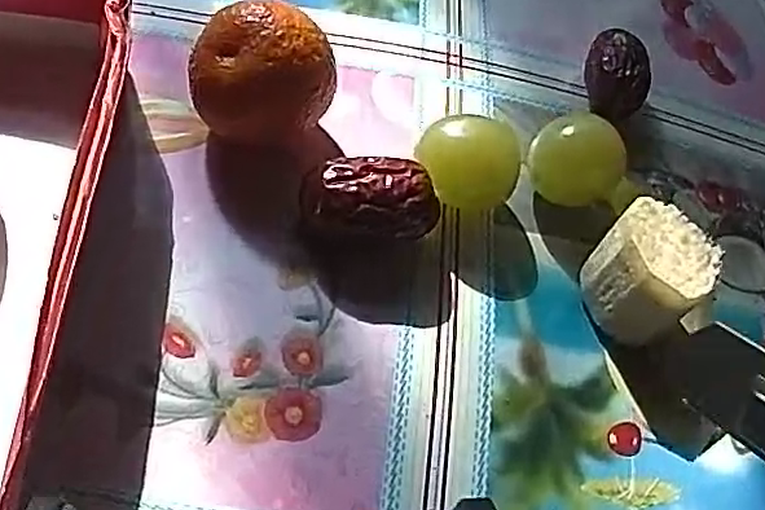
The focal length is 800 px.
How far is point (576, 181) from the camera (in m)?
0.19
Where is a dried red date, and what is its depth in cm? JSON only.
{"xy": [386, 198], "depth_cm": 17.5}
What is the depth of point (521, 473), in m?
0.17
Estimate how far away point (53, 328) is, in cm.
13.7
